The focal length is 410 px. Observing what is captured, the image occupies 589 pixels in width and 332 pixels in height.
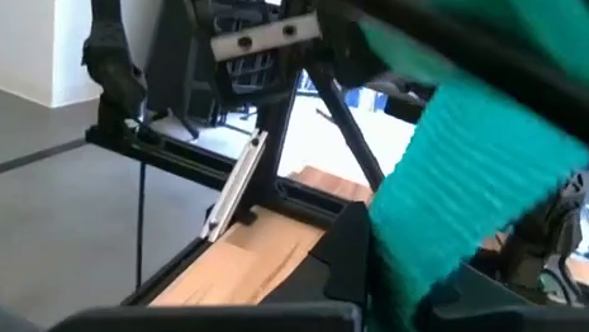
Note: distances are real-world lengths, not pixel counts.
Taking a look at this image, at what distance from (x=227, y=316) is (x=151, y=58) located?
281.4 cm

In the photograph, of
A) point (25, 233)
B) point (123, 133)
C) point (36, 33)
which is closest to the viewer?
point (123, 133)

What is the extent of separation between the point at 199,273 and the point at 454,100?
0.401 m

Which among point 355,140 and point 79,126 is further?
point 79,126

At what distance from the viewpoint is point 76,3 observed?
2329mm

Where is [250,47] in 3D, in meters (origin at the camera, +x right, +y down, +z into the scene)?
(-0.019, -0.053, 0.184)

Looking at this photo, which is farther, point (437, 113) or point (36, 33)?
point (36, 33)

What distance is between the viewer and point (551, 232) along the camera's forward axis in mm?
456

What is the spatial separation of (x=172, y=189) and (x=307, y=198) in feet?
4.726

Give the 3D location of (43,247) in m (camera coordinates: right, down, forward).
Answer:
(-0.848, 0.275, 1.477)

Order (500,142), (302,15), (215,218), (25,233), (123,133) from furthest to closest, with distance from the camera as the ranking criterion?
(25,233)
(123,133)
(215,218)
(302,15)
(500,142)

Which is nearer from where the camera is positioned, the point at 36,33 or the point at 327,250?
the point at 327,250

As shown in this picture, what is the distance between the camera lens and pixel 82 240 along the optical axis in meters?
1.547

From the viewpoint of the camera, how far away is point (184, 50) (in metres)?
2.522

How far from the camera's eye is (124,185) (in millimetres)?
1937

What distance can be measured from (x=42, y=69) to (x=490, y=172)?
282.0 centimetres

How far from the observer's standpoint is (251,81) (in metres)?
0.189

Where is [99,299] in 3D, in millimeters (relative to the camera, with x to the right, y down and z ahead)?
(-592, 407, 1321)

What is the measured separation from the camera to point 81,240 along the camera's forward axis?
60.86 inches

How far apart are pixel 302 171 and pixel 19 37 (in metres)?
2.397

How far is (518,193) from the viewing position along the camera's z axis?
62 mm

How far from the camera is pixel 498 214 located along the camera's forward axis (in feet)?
0.212

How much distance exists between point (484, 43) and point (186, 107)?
2.728 metres
